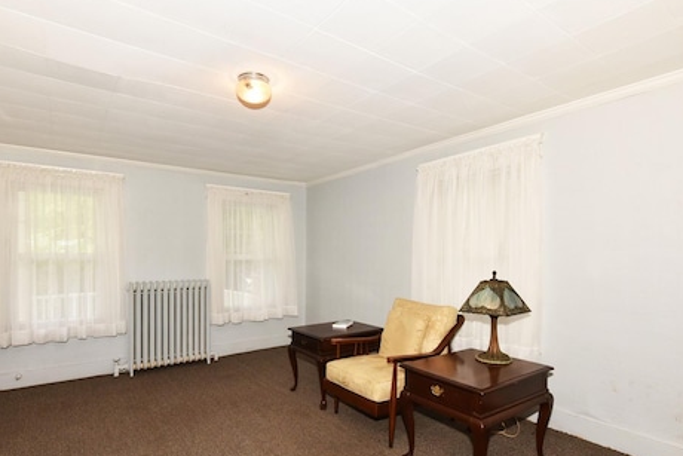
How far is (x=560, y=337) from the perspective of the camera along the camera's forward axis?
116 inches

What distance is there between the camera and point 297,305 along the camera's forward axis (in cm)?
574

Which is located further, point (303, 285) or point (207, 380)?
point (303, 285)

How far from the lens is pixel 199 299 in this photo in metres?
4.83

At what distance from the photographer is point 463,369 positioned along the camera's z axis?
8.22 feet

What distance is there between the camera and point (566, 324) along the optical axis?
2.94 meters

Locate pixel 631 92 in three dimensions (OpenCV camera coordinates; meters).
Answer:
(1.89, -0.87, 2.70)

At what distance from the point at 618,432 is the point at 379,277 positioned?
8.42ft

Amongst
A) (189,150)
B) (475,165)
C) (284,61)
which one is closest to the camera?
(284,61)

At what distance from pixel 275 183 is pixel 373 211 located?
5.52 ft

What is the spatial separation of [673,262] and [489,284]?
3.59 feet

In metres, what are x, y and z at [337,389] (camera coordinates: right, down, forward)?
(-0.03, 1.28, 3.10)

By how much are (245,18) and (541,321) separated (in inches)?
111

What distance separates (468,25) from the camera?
2007 mm

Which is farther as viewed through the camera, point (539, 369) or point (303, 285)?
point (303, 285)

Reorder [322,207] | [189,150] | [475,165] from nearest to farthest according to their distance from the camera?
[475,165] < [189,150] < [322,207]

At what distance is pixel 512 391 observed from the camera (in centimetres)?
229

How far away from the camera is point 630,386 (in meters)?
2.60

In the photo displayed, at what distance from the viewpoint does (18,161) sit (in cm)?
407

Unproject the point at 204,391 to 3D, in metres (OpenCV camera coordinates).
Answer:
(-1.34, 1.60, 3.83)

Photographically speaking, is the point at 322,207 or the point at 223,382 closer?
the point at 223,382

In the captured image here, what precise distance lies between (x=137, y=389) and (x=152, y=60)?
314 centimetres

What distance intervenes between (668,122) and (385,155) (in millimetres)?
2419
